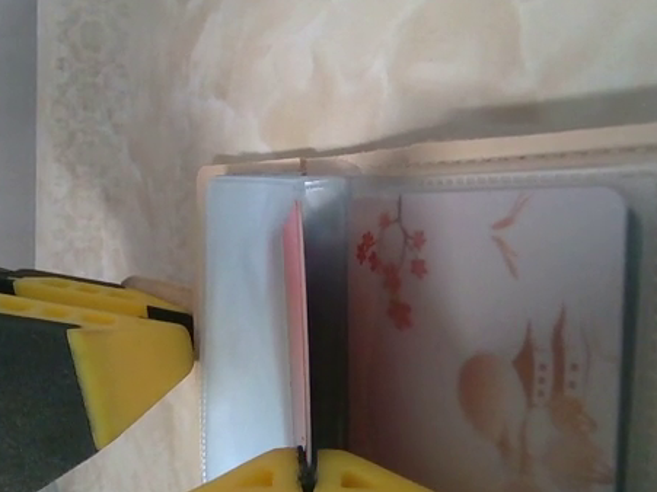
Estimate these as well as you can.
farther from viewpoint pixel [114, 54] vs pixel [344, 22]: pixel [114, 54]
range to pixel [206, 118]: 188 millimeters
camera-nearest of pixel [360, 50] and pixel [112, 392]: pixel [360, 50]
3D dist pixel [114, 54] to pixel [644, 405]: 272 millimeters
pixel [644, 405] depth (from camera): 75 millimeters
pixel [37, 406] depth (from camera): 148 millimeters
